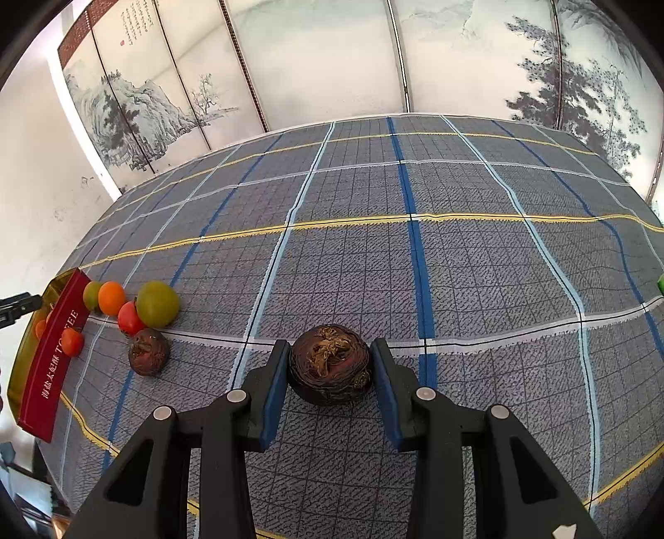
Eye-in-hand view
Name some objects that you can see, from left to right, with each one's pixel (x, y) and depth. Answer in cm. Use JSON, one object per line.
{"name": "red tomato", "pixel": [129, 322], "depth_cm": 15.3}
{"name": "green round fruit", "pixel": [157, 304], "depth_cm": 15.4}

